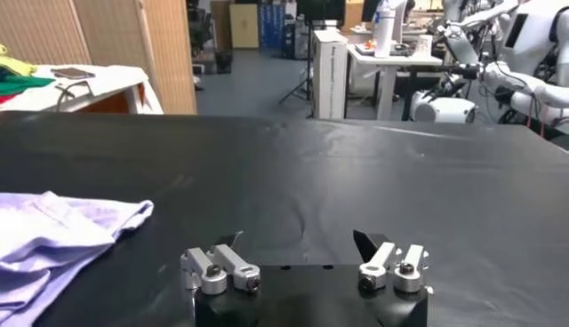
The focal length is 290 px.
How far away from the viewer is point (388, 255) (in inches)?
6.80

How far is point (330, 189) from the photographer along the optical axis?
1.309ft

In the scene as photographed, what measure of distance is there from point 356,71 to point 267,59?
3.176 meters

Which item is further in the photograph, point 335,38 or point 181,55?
point 181,55

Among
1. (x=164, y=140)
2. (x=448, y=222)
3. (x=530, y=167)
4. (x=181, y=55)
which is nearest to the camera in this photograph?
(x=448, y=222)

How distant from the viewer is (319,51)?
1277 millimetres

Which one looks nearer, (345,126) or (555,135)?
(345,126)

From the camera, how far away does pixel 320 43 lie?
48.61 inches

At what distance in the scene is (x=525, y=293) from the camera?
10.05 inches

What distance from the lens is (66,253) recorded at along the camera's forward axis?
0.277m

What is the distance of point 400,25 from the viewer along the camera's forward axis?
2.051 metres

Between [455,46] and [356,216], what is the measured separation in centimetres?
255.2

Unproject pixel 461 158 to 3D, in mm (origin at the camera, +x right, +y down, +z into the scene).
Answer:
(286, -16, 472)

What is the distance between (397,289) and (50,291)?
0.942 feet

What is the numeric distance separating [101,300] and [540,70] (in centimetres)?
207.3

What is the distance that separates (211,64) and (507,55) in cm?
429.5

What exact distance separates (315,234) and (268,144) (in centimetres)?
24.1

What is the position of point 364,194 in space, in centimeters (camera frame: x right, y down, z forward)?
(10.5, 3.4, 38.8)

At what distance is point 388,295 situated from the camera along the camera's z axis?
0.140m

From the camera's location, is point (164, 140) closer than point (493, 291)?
No

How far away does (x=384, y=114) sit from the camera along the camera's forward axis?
1.502 metres

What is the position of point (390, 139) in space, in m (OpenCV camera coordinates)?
(0.193, -0.054, 0.540)

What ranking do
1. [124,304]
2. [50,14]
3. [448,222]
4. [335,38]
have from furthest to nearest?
[50,14] → [335,38] → [448,222] → [124,304]
